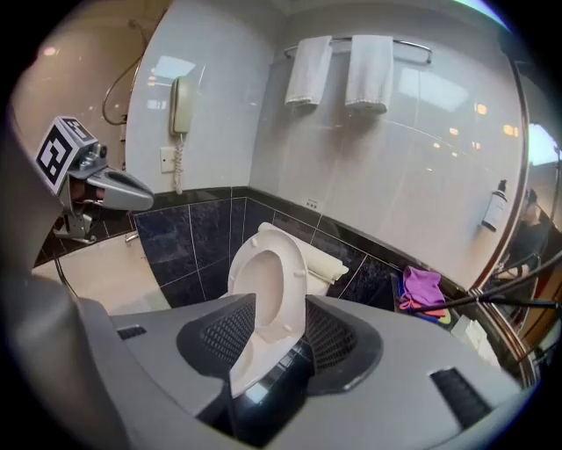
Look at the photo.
depth from camera for the spot at <226, 169>
Round it.
59 centimeters.
For this image, is the camera closer to the spot at <275, 215> or not, when compared with the spot at <371, 267>? Return a boolean.
False
What's the range from the camera to the spot at <282, 341>? Round it.
49 centimeters.
Range to the spot at <324, 148>? Round it.
45 centimeters.
